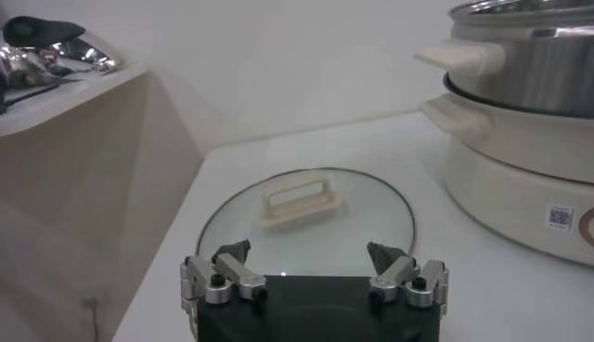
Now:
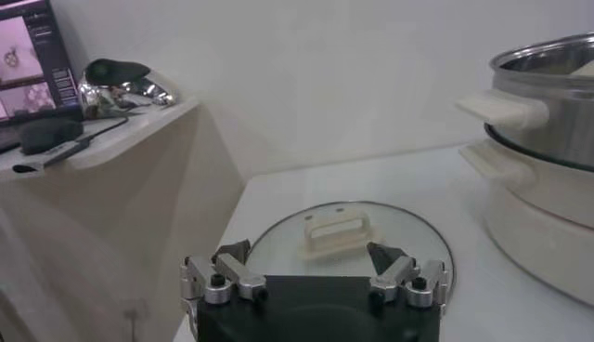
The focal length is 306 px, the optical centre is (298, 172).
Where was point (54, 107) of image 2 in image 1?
out of view
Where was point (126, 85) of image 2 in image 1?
[58, 48]
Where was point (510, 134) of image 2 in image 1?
[467, 83]
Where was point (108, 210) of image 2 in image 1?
[52, 193]
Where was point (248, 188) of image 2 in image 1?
[206, 161]
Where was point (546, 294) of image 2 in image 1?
[500, 244]
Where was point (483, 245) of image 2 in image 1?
[442, 203]
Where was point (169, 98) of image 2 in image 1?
[111, 63]
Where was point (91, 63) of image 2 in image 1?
[9, 21]
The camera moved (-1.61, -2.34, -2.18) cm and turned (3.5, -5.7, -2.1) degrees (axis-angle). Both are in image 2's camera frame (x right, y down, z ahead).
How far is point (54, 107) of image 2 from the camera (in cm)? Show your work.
In image 1: out of view, so can't triangulate
Depth by eye ≈ 65.0 cm
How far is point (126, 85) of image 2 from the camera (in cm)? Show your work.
In image 1: (58, 48)
Lens distortion: small
Without the rotation = (58, 48) rotated by (-3.5, 5.7, 2.1) degrees = (112, 69)
Shift in y = 69 − 85 = -16 px
Pixels from centre = 69 − 172 = -103 px
Depth = (focal length × move down − pixels from centre × move ahead) ÷ shift = (306 × (-2.34) − (-103) × (-2.18)) ÷ (-16) = (-716.04 − 224.54) ÷ (-16) = -940.58 ÷ (-16) = 58.8 cm
